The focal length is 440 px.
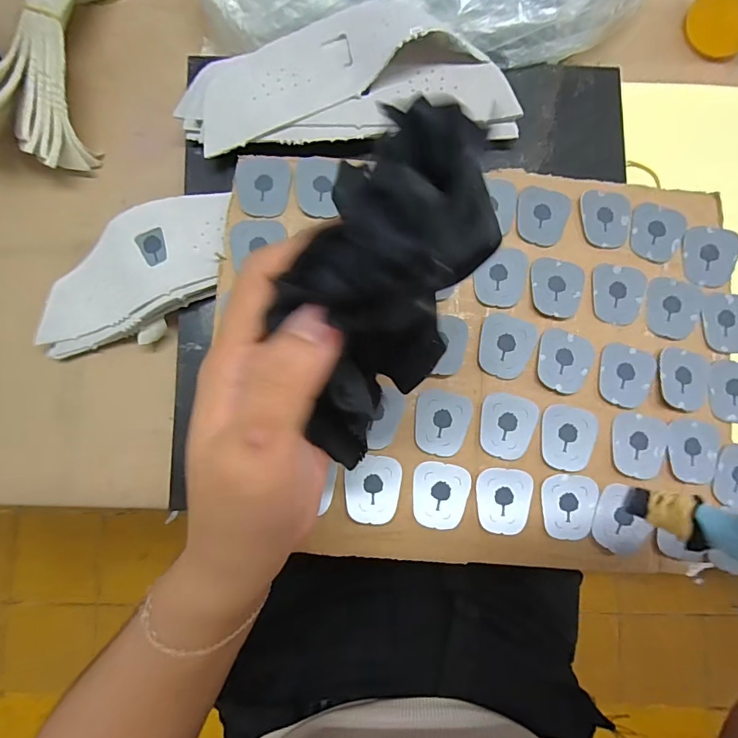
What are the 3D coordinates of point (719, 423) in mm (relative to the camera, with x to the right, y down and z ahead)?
(222, 35, 276)

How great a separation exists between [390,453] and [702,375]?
8.00 inches

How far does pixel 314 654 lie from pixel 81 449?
23.3cm

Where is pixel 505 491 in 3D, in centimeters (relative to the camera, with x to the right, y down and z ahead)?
(8.3, 7.5, 26.5)

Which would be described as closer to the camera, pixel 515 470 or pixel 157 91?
pixel 515 470

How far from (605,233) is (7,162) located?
0.42 m

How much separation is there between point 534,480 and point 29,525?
1258mm

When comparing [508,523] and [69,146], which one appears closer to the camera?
[508,523]

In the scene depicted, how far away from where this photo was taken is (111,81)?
0.32 meters

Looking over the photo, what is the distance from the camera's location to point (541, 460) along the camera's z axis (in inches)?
10.50

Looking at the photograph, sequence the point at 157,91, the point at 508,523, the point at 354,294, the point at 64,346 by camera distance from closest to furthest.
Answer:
the point at 354,294 < the point at 508,523 < the point at 64,346 < the point at 157,91

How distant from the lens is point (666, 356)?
0.28m

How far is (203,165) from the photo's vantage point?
295 mm

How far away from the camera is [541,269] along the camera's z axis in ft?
0.91

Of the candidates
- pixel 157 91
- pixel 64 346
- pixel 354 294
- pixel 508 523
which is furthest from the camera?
pixel 157 91

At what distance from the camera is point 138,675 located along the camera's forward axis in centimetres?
20.1

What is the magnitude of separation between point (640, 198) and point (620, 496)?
193 mm

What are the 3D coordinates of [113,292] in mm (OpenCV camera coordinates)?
(-162, -49, 277)

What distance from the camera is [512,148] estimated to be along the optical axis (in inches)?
11.73

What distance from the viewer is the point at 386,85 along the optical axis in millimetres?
278

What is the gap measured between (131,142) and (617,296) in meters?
0.36

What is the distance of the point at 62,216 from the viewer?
31.4 cm
